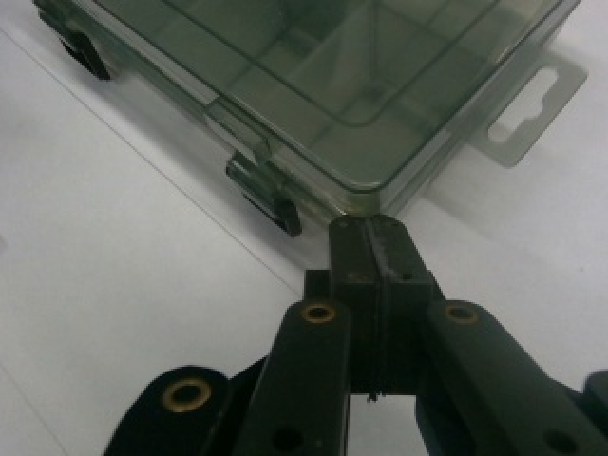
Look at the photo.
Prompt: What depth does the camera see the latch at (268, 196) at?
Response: About 13 centimeters.

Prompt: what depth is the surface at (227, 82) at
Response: About 18 centimeters.

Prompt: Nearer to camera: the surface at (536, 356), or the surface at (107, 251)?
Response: The surface at (536, 356).

